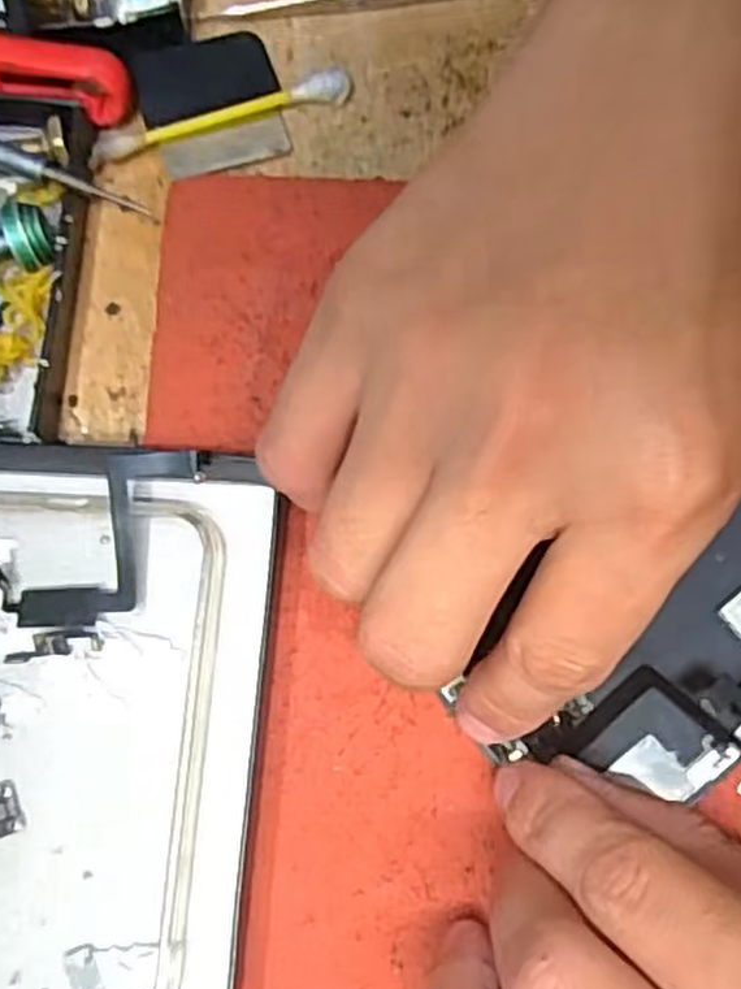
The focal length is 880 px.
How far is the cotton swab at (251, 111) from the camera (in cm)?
25.0
